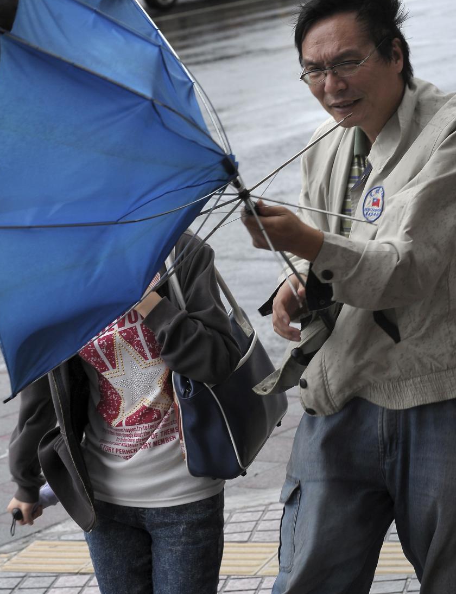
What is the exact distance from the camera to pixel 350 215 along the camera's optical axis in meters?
5.32

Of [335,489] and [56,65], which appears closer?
[56,65]

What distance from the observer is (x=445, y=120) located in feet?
15.9

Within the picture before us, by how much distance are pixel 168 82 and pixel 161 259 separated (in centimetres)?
39

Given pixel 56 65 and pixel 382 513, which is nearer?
pixel 56 65

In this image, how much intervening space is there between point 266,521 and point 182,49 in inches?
966

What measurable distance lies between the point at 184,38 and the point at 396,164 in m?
30.2

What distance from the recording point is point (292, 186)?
1883 cm

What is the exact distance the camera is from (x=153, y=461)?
545cm

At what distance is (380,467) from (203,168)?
4.82ft

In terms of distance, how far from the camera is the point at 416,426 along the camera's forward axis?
5100mm

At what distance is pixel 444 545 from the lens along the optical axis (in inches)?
199

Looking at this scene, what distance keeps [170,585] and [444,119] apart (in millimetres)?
1459

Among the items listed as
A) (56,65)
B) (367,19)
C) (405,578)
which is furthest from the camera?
(405,578)

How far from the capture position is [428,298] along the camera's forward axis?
4.93 meters

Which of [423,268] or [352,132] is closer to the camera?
[423,268]

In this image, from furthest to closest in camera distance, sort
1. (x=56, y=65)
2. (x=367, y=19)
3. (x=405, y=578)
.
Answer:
(x=405, y=578)
(x=367, y=19)
(x=56, y=65)

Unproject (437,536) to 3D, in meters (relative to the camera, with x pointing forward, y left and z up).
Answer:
(5.07, -0.51, -0.58)

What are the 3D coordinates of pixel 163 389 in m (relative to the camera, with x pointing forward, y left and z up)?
(5.45, 0.17, -0.24)

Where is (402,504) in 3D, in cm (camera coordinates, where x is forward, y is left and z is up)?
(527, -44, -52)

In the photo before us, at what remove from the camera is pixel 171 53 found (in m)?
4.63

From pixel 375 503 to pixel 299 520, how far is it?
0.20 meters

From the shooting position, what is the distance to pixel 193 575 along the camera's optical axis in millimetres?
5428
